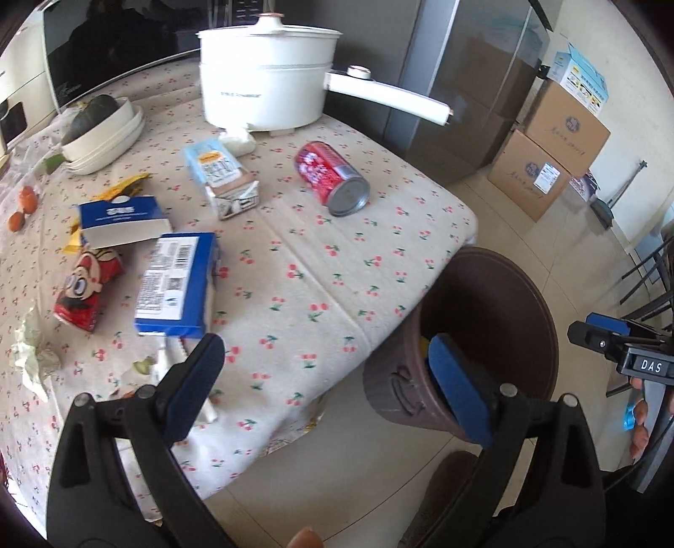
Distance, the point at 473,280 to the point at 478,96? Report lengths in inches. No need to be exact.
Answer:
20
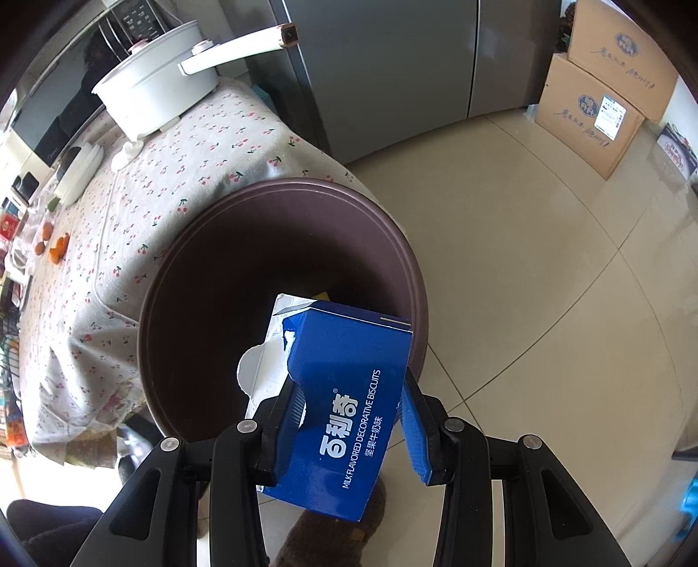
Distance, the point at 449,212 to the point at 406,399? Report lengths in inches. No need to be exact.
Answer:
20
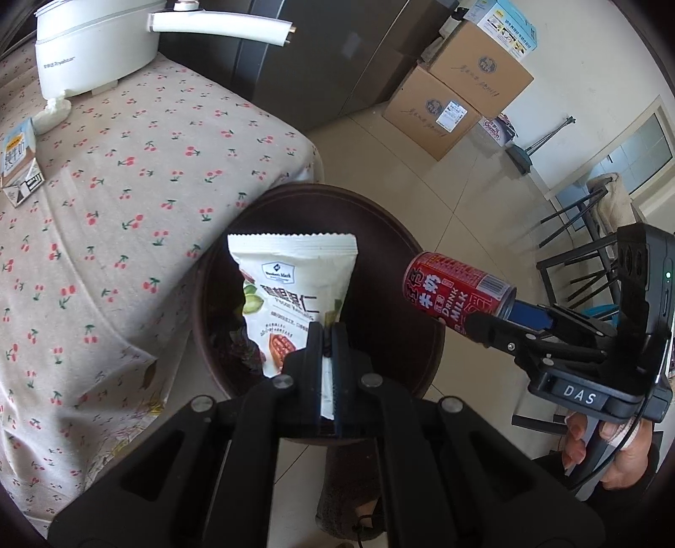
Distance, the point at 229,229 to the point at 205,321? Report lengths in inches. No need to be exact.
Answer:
3
